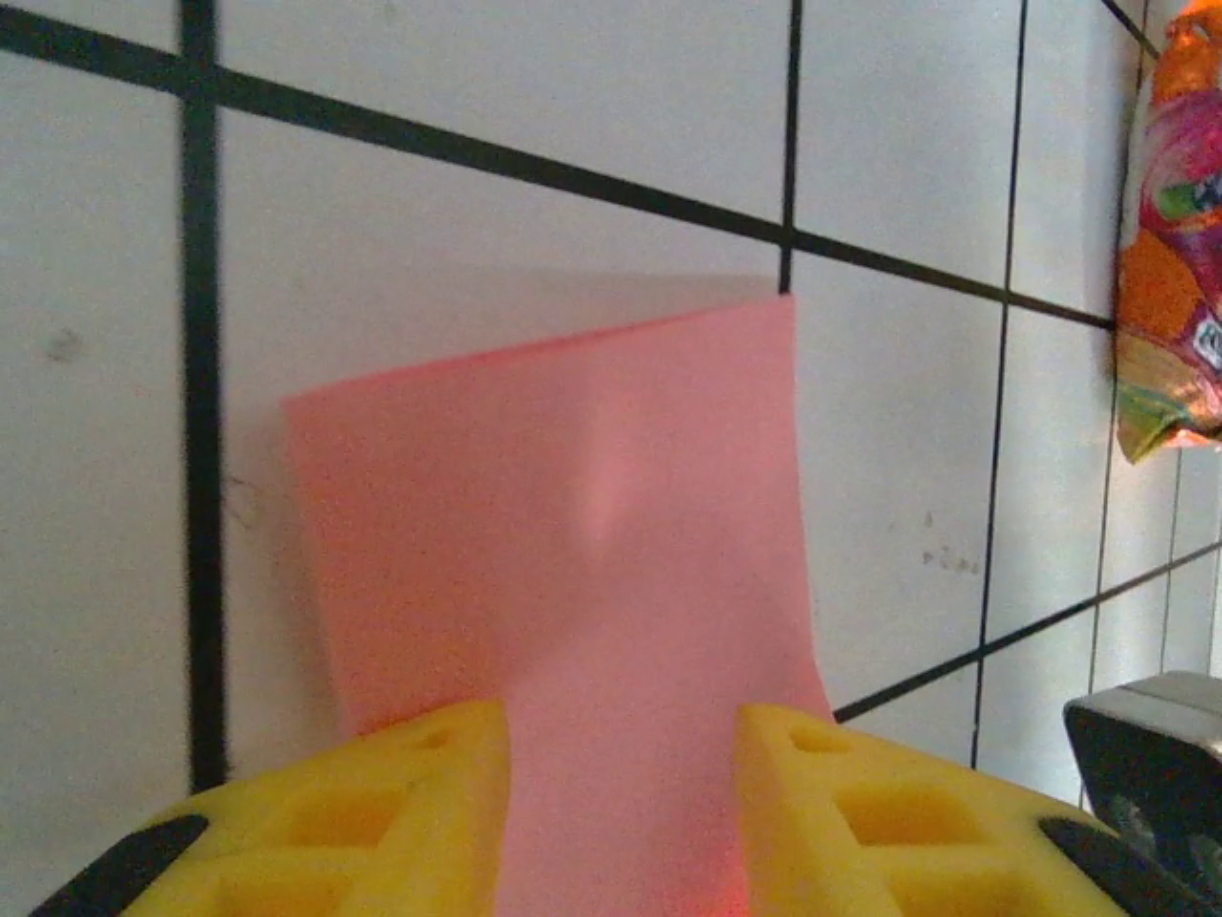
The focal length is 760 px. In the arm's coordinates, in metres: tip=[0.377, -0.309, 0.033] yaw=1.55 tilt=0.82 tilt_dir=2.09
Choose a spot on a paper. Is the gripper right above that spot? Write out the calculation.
Paper: at (554, 526)
Spot straight below the gripper: (519, 691)
Offset right in the picture ≈ 0.007 m
Offset up in the picture ≈ 0.023 m
Picture right, in the arm's axes = (cos(yaw), sin(yaw)) = (cos(1.55), sin(1.55)) = (0.021, 1.000)
Picture up, in the arm's axes = (-sin(yaw), cos(yaw)) = (-1.000, 0.021)
Move = offset right × picture right + offset up × picture up = 0.007 × (0.021, 1.000) + 0.023 × (-1.000, 0.021) = (-0.023, 0.007) m
Target = tip + move = (0.377, -0.309) + (-0.023, 0.007) = (0.354, -0.302) m
Distance to move = √((-0.023)² + 0.007²) = 0.024 m
Lined up (within 0.02 m)? 0.024 ≥ 0.02, so no
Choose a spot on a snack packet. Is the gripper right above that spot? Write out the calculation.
Snack packet: at (1169, 314)
Spot straight below the gripper: (519, 691)
Offset right in the picture ≈ 0.246 m
Offset up in the picture ≈ 0.071 m
Picture right, in the arm's axes = (cos(yaw), sin(yaw)) = (cos(1.55), sin(1.55)) = (0.021, 1.000)
Picture up, in the arm's axes = (-sin(yaw), cos(yaw)) = (-1.000, 0.021)
Move = offset right × picture right + offset up × picture up = 0.246 × (0.021, 1.000) + 0.071 × (-1.000, 0.021) = (-0.066, 0.247) m
Target = tip + move = (0.377, -0.309) + (-0.066, 0.247) = (0.311, -0.062) m
Distance to move = √((-0.066)² + 0.247²) = 0.256 m
Lined up (within 0.02 m)? 0.256 ≥ 0.02, so no
